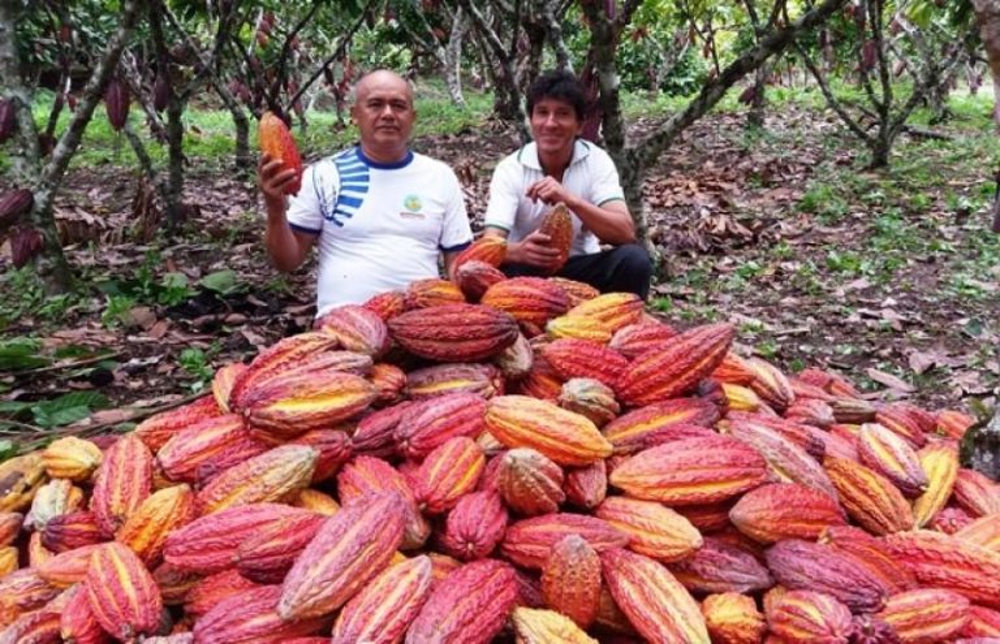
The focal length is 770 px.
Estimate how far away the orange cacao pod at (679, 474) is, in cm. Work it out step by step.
Endpoints: (609, 482), (766, 461)
True size ≈ 27.8 cm
Apparent size = √((766 − 609)² + (482 − 461)²) = 158 px
Depth = focal length × true size / apparent size = 770 × 27.8 / 158 = 135.5 cm
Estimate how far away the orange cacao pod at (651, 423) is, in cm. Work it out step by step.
Endpoints: (607, 438), (716, 404)
True size ≈ 22.4 cm
Apparent size = √((716 − 607)² + (438 − 404)²) = 114 px
Depth = focal length × true size / apparent size = 770 × 22.4 / 114 = 151.3 cm
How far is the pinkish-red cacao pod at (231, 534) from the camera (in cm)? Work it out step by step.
Endpoints: (165, 541), (323, 522)
True size ≈ 26.1 cm
Apparent size = √((323 − 165)² + (541 − 522)²) = 159 px
Depth = focal length × true size / apparent size = 770 × 26.1 / 159 = 126.4 cm
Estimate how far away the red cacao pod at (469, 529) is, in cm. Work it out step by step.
Endpoints: (474, 491), (473, 560)
True size ≈ 11.5 cm
Apparent size = √((474 − 473)² + (560 − 491)²) = 69 px
Depth = focal length × true size / apparent size = 770 × 11.5 / 69 = 128.3 cm
